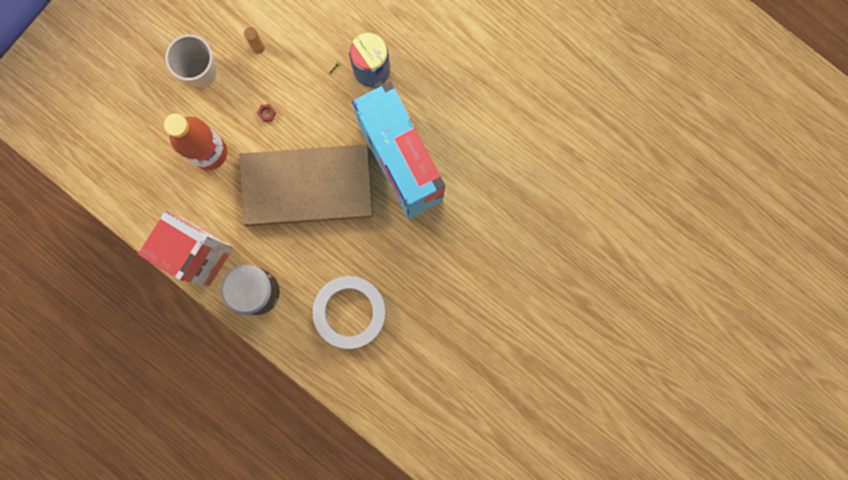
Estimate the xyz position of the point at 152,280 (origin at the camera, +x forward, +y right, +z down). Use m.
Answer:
(2.485, -0.643, 0.096)

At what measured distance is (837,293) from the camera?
1.668 m

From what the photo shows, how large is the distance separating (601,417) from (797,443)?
31.0 cm

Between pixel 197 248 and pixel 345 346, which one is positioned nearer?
pixel 197 248

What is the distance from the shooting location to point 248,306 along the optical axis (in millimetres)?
1554

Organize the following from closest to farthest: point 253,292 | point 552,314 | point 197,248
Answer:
point 197,248, point 253,292, point 552,314

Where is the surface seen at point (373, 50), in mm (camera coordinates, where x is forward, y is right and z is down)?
(1576, -76, -285)

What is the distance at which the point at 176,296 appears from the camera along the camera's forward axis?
2.482 metres

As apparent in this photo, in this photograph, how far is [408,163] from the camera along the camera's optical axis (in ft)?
4.896

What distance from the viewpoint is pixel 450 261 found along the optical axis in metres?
1.671

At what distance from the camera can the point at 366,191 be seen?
1.649 m

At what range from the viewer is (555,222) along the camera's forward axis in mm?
1676

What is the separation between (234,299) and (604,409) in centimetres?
60.0

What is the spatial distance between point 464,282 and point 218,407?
3.334 ft

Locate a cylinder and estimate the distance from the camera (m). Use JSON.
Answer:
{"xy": [254, 40], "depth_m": 1.622}

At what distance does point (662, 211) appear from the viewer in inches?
66.07

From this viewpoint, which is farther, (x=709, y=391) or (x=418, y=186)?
(x=709, y=391)

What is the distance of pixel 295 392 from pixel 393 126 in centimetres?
112.8

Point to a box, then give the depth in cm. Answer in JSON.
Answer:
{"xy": [185, 250], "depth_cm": 146.1}
